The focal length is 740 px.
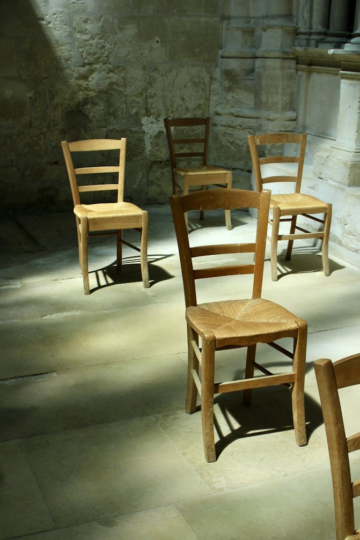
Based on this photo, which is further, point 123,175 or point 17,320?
point 123,175

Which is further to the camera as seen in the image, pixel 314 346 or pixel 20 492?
pixel 314 346

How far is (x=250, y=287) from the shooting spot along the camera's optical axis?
4.60 metres

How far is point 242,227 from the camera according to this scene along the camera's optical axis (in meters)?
6.09

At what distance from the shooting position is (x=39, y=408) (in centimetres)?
310

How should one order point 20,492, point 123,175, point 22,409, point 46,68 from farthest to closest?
1. point 46,68
2. point 123,175
3. point 22,409
4. point 20,492

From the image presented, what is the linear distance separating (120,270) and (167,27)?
275 centimetres

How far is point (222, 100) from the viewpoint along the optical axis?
6.90 m

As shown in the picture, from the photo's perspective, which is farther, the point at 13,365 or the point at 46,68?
the point at 46,68

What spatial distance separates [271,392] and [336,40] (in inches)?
143

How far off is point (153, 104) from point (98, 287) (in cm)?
267

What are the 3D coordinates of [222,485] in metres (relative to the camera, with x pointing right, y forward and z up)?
(0.15, 2.58, -0.75)

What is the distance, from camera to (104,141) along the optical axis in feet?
16.2

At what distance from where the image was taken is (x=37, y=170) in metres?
6.46

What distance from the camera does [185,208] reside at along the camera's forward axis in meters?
2.97

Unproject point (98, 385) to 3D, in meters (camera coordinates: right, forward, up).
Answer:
(-0.37, 3.30, -0.52)

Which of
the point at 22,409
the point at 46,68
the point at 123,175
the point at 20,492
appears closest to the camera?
the point at 20,492

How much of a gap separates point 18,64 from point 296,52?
7.59ft

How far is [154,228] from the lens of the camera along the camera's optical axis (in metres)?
6.05

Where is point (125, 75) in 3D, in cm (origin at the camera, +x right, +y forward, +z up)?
(-48, 656, 170)

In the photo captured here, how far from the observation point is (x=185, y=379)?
3370 mm

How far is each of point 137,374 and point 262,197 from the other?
1026 mm

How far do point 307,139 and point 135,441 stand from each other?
4.04 m
